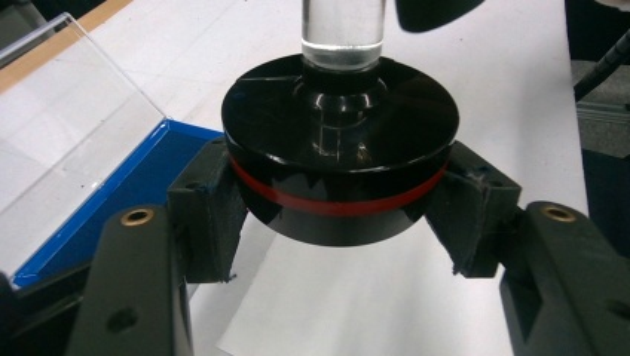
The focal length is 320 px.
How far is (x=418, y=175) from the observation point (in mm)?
72

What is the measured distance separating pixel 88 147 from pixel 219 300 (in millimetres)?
181

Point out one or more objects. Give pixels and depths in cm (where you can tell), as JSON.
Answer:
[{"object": "round black disc", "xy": [341, 149], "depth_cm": 7.2}, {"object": "clear glass stem", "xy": [342, 28]}]

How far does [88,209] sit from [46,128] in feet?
0.46

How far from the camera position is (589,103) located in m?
1.04

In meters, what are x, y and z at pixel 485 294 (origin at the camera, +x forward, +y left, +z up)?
(0.157, -0.083, -0.057)

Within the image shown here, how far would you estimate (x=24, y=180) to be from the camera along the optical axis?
0.24 metres

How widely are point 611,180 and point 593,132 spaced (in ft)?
2.95

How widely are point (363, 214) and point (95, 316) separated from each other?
0.05m

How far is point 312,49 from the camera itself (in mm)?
74

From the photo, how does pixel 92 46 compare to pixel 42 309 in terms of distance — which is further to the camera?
pixel 92 46

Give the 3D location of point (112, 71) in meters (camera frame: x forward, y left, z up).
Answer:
(0.324, 0.206, 0.108)

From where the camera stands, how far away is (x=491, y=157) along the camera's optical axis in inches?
8.11

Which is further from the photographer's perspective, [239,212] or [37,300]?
[239,212]

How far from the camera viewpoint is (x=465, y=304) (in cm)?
15.5

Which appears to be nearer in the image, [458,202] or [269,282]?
[458,202]

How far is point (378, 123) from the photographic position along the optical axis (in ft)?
0.26

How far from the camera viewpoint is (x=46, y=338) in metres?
0.06
